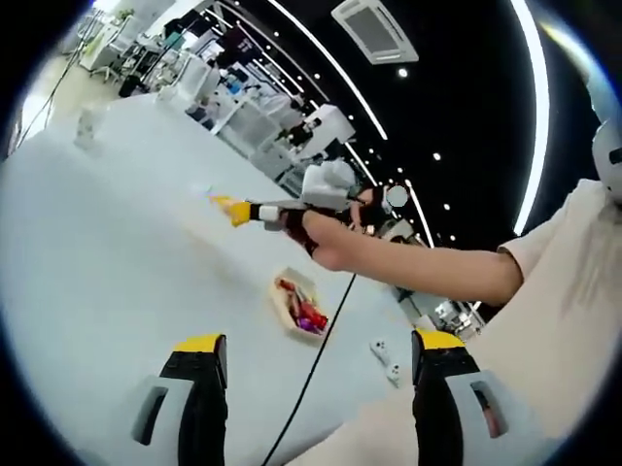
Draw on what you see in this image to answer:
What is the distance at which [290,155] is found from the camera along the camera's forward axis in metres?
3.032

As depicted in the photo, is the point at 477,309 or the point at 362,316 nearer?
the point at 362,316

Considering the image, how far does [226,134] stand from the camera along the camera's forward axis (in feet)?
4.850

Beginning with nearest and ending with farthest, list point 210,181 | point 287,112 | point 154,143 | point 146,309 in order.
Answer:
point 146,309 < point 154,143 < point 210,181 < point 287,112

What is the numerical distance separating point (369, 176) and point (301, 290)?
5.499 metres

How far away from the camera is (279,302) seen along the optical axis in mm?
418

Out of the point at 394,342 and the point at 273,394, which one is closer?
the point at 273,394

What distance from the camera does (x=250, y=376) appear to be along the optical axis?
255mm

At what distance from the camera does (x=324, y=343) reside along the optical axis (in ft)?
1.505

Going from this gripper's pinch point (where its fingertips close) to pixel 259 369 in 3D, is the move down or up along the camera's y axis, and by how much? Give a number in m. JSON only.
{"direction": "down", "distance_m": 0.162}

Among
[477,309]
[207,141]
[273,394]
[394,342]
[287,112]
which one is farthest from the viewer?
[477,309]

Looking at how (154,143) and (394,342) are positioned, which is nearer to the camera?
(154,143)

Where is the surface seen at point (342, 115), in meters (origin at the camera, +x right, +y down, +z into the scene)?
(0.738, -3.433, 4.972)

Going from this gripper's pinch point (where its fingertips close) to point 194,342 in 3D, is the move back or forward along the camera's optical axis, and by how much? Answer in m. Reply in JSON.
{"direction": "back", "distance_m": 0.039}

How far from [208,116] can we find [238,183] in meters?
1.489

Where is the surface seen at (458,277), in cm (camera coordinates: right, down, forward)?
(22.2, 6.0, 26.4)

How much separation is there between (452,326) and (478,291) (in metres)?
5.572

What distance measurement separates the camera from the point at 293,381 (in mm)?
310

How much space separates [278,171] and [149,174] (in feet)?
8.824

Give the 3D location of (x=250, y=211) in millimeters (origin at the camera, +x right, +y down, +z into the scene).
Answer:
(-106, -44, 320)

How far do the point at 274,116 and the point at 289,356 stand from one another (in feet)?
7.609

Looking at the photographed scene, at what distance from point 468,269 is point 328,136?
18.542 ft

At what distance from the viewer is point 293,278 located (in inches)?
21.57

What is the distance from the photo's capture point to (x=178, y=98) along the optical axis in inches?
48.03

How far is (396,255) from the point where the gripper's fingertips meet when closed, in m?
0.205

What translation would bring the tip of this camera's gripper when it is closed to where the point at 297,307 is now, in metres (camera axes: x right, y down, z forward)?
(-0.039, 0.109, 0.336)

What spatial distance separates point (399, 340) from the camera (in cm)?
102.8
